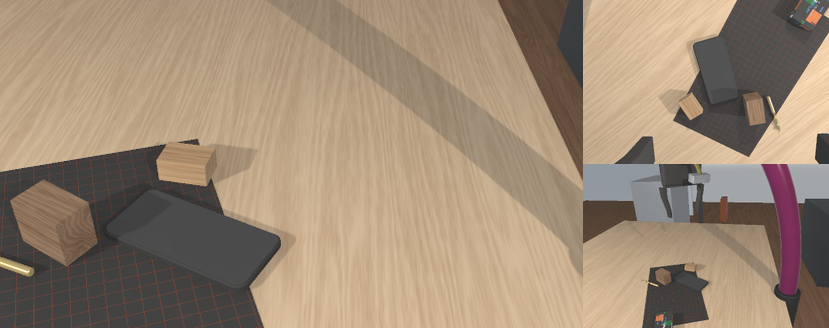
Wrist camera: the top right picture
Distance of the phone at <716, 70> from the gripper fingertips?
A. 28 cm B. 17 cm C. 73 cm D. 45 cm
A
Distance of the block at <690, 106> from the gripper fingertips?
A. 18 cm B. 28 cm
B
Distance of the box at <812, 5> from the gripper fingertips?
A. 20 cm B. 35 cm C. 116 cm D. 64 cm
B
